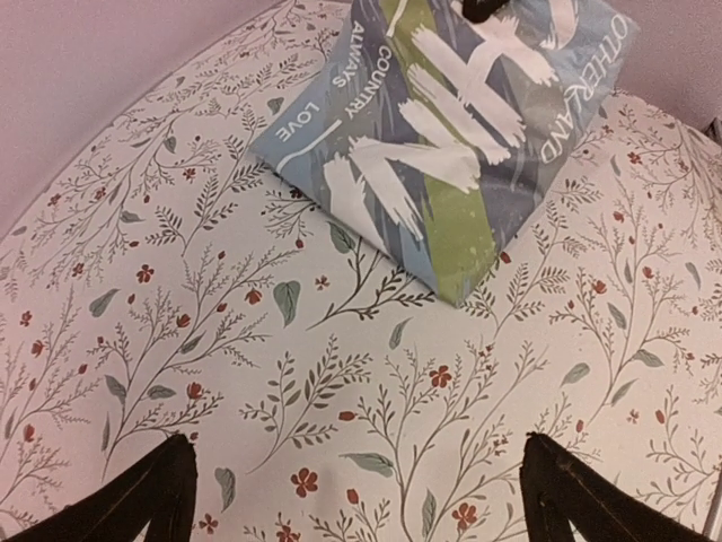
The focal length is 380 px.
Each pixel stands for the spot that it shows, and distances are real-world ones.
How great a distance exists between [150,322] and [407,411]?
19.3 centimetres

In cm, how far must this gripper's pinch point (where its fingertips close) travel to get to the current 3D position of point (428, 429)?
13.4

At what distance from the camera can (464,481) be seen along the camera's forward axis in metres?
0.195

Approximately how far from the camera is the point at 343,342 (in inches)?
9.59

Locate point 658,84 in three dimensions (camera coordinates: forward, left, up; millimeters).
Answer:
(384, -422, 255)

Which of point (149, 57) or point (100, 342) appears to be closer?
point (100, 342)

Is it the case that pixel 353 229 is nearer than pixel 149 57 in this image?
Yes

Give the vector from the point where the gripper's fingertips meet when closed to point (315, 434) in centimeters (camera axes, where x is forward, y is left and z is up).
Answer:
(12.1, 2.6, -4.9)

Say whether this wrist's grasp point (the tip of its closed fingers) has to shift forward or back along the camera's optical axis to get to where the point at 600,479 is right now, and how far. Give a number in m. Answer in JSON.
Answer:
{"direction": "back", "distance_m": 0.029}

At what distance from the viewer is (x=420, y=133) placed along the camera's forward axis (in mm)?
277

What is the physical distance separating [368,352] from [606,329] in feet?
0.565

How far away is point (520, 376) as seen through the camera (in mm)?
224

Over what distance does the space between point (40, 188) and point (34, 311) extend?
18.5cm

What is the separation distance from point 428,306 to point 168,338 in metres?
0.184

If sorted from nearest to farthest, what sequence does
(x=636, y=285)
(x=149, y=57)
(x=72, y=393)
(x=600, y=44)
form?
(x=600, y=44) → (x=72, y=393) → (x=636, y=285) → (x=149, y=57)

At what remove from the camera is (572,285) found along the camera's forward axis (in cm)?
25.4

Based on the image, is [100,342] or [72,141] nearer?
[100,342]

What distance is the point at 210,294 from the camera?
0.266 m

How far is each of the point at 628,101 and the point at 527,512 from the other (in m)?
0.496

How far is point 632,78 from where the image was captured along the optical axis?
0.400 m

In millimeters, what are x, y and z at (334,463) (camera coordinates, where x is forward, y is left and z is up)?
(205, 14, -116)

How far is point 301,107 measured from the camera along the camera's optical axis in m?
0.316

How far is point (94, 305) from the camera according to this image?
0.266 meters

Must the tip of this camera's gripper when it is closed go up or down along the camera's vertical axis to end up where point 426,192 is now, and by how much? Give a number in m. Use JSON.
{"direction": "up", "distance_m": 0.102}

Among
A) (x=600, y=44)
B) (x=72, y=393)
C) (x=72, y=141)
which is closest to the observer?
(x=600, y=44)

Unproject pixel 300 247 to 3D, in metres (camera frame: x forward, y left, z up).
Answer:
(0.282, 0.042, 0.013)

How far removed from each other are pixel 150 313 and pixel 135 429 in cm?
8.8
